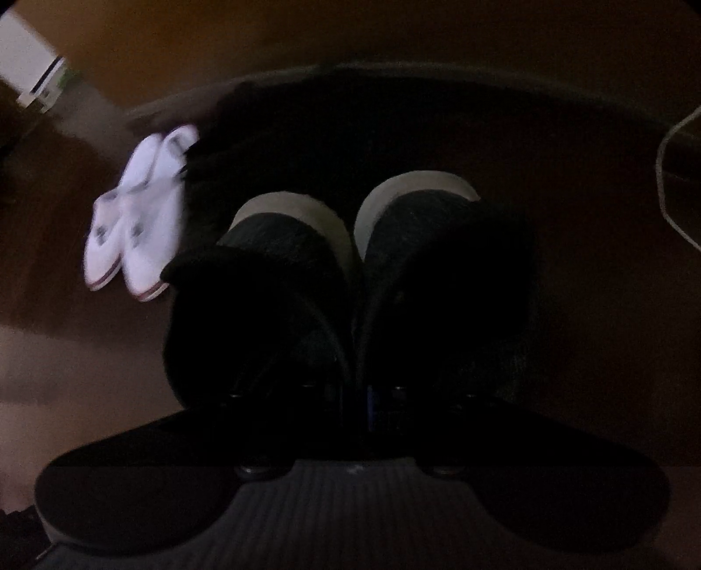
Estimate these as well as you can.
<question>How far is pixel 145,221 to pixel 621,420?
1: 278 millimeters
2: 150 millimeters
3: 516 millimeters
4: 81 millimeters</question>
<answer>3</answer>
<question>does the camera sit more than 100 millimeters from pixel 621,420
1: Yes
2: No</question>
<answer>1</answer>
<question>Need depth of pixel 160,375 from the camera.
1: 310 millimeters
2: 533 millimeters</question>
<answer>1</answer>
